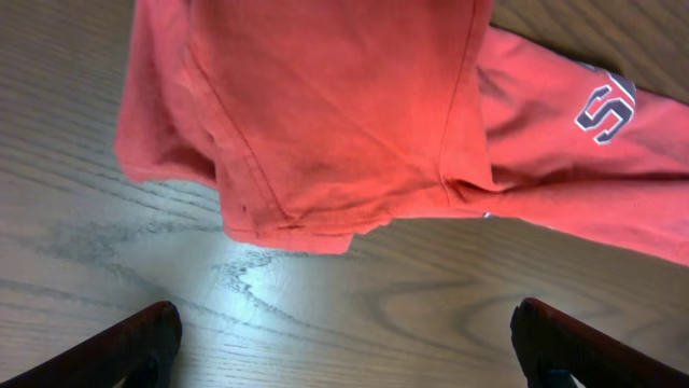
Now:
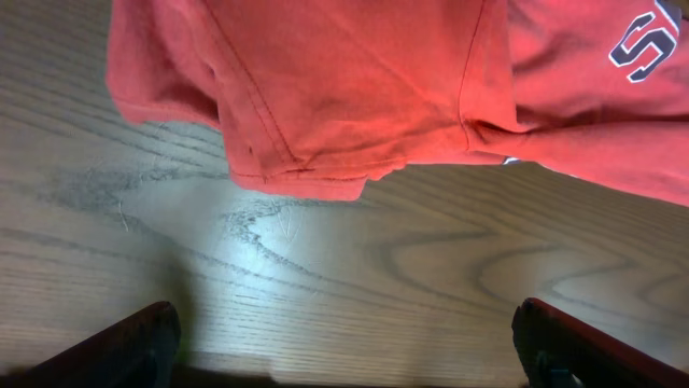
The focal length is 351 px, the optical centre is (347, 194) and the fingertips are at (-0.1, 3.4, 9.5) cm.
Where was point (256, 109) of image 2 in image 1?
[251, 172]
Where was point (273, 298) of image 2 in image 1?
[262, 346]
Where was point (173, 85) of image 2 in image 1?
[175, 149]
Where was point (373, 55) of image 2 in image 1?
[358, 126]
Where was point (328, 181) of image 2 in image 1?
[318, 236]
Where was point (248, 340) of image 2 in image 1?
out of view
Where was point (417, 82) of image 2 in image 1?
[399, 148]
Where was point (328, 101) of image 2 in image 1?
[318, 166]
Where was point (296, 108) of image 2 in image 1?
[288, 171]
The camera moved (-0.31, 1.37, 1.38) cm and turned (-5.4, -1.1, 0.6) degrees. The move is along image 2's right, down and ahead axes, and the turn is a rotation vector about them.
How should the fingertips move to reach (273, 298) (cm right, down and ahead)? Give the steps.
Match in image 1: (262, 346)
Lens distortion: small, but the parallax is too slight for a reliable depth
Depth by eye ≈ 28.0 cm
Right of the camera = (x − centre x) × depth / focal length = (273 − 347) × 28.0 / 351 = -5.9 cm
Down from the camera = (y − centre y) × depth / focal length = (298 − 194) × 28.0 / 351 = 8.3 cm
Offset = (right, down, depth) − fingertips = (-5.9, 8.3, 28.0) − (-0.1, 3.4, 9.5) = (-5.8, 4.9, 18.5) cm
Would closing now pinch that exact spot? no
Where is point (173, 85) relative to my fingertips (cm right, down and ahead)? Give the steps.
Match in image 1: (175, 149)
Lens distortion: small
Without the rotation = (175, 149) rotated by (5.4, 1.1, -0.6) degrees = (180, 117)
Parallax in y = 117 − 85 = 32 px
Pixels from centre = 117 − 194 = -77 px
Depth = (focal length × move down − pixels from centre × move ahead) / parallax = (351 × 1.37 − (-77) × 1.38) / 32 = (480.87 − (-106.26)) / 32 = 587.13 / 32 = 18.3 cm
Right of the camera = (x − centre x) × depth / focal length = (173 − 347) × 18.3 / 351 = -9.1 cm
Down from the camera = (y − centre y) × depth / focal length = (85 − 194) × 18.3 / 351 = -5.7 cm
Offset = (right, down, depth) − fingertips = (-9.1, -5.7, 18.3) − (-0.1, 3.4, 9.5) = (-9.0, -9.1, 8.8) cm
Would closing now pinch that exact spot? no
